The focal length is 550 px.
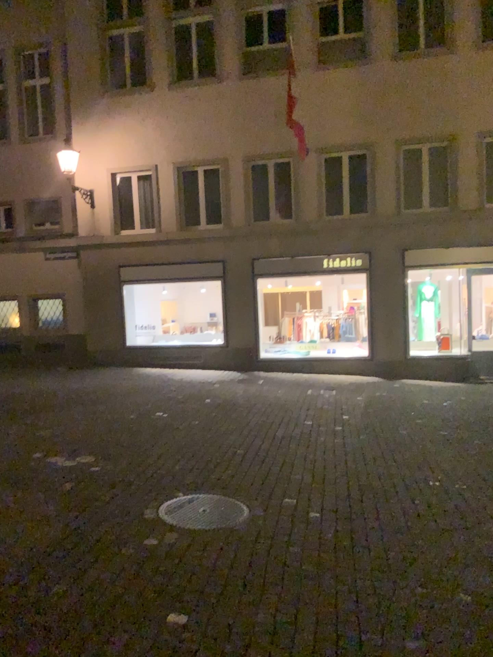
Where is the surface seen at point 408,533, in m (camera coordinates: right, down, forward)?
(1.23, 1.61, 4.16)

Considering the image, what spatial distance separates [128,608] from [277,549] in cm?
118

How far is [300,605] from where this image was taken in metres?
3.14

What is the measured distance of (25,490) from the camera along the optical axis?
177 inches

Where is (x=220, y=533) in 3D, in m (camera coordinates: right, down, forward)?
(-0.18, 1.57, 4.06)

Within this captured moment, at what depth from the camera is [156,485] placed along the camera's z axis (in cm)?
480

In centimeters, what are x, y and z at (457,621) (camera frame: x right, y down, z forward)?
(115, 164, 300)

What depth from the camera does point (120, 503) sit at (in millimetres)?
4418

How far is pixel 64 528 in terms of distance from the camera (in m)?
3.93

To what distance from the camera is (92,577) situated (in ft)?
11.0

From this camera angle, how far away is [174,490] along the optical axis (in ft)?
15.5

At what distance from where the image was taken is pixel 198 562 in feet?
11.9

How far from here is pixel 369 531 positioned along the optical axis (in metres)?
4.18

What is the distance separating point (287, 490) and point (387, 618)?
1917mm
